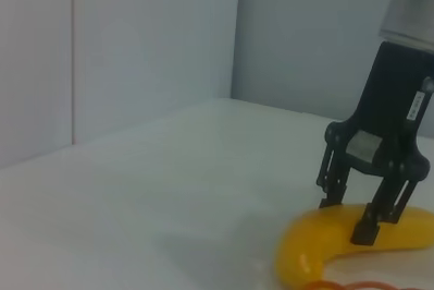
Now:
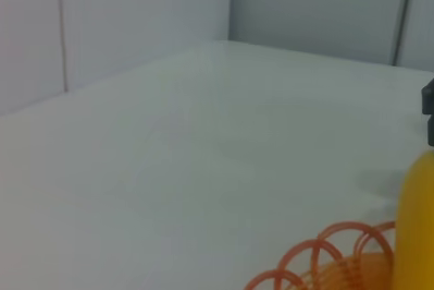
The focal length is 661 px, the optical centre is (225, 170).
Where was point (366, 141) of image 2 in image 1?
[353, 202]
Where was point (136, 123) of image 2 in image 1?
[137, 177]
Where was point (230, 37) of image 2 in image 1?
[232, 94]
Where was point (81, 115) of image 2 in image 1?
[85, 167]
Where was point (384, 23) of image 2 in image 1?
hidden
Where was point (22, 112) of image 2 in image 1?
[30, 164]
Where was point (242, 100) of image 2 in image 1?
[238, 158]
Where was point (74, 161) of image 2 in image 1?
[77, 213]
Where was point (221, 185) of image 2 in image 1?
[213, 240]
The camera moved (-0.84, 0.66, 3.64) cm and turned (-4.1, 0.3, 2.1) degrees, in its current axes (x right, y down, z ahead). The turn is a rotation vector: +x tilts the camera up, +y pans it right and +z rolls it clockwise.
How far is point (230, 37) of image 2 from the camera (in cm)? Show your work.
Match in image 1: (232, 94)
Lens distortion: small
With the camera's turn undone = (232, 94) rotated by (4.1, -0.3, -2.1) degrees = (225, 45)
Parallax in y = 45 - 37 = 8 px, too small to triangulate
Estimated depth ~ 99.8 cm
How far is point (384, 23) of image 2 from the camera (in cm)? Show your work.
Match in image 1: hidden, so can't triangulate
Estimated depth ~ 90.5 cm
